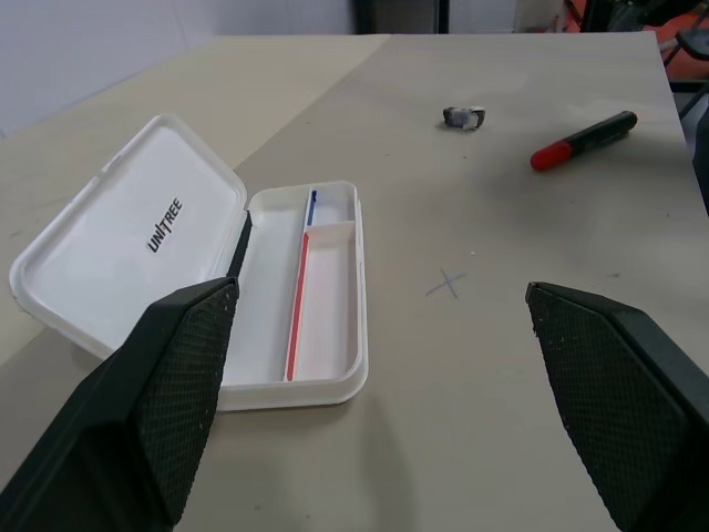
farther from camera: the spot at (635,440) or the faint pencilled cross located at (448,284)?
faint pencilled cross located at (448,284)
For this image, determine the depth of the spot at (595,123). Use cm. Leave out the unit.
41.0
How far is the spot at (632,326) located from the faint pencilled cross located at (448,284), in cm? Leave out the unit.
19.4
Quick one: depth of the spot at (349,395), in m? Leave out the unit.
0.209
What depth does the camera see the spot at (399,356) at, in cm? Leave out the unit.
22.5
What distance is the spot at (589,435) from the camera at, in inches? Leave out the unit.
3.1
